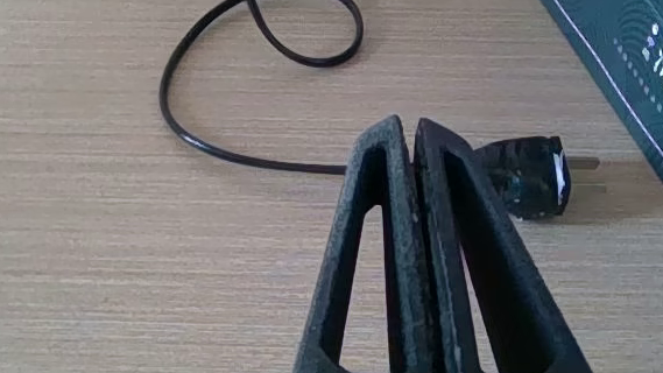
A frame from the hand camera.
Question: Checking: how far is the surface at (277, 41) from my camera right now in centimetres? No need to be exact. Digits only.
Answer: 34

Question: In the actual world, the chunky black plug at (531, 176) is how far from the surface at (221, 57) in centimetres? No need to be exact. Digits only.
Answer: 15

Question: How far back from the lens is the chunky black plug at (531, 176) in centimetres? No need to be exact. Digits only.
Answer: 28

